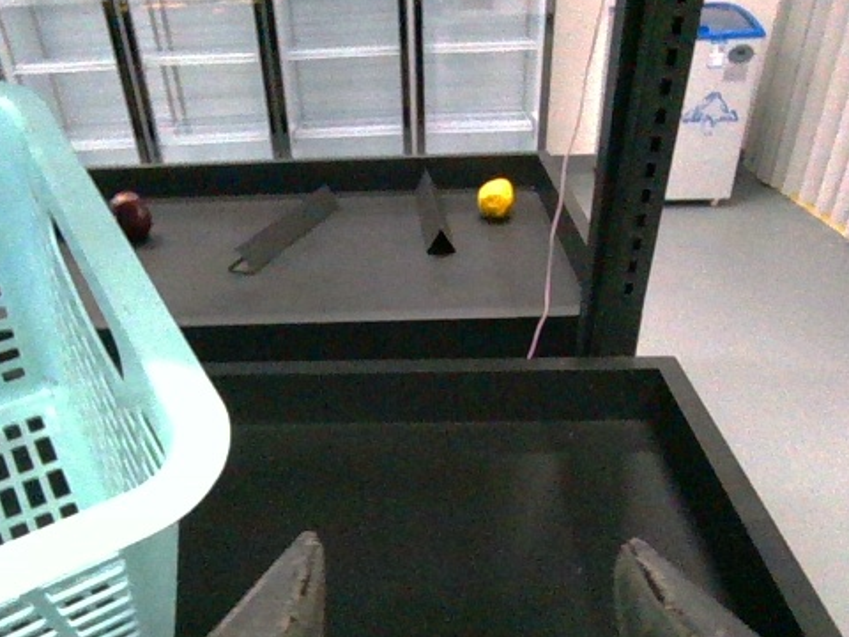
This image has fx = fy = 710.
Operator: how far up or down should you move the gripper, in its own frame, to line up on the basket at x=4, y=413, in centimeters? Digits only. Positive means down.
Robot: 14.6
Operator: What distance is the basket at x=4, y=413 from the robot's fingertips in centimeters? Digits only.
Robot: 41.0
